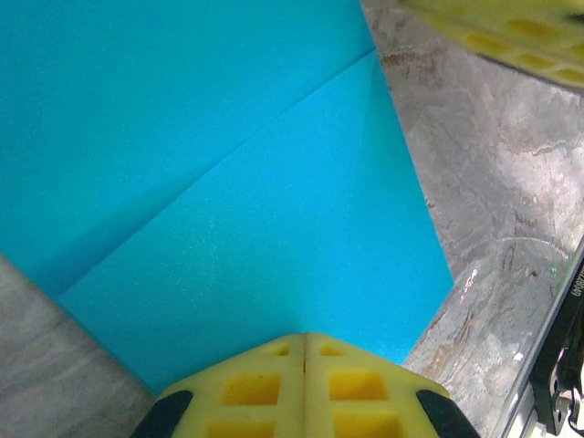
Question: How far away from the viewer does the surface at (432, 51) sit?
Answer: 4.7 inches.

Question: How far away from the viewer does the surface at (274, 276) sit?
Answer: 3.4 inches.

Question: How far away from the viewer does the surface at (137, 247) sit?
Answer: 2.6 inches.

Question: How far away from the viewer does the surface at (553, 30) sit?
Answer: 2.6 inches.

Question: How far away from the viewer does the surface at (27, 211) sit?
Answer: 2.1 inches.

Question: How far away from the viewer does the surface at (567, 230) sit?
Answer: 9.7 inches.

